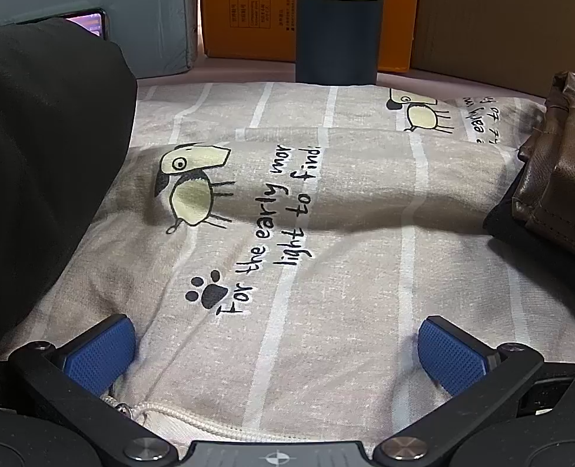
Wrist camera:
What is the depth value of point column 518, row 253? In inches, please. Number only.
6.7
Estimate how far point column 185, row 204 lies from point column 148, row 439 in the physical scene. In inches, please. Number only.
5.1
If you measured from the camera, would point column 185, row 204 or point column 148, row 439 be closer?
point column 148, row 439
How far back from the lens is point column 412, row 156? In inches, please. Number only.
7.5
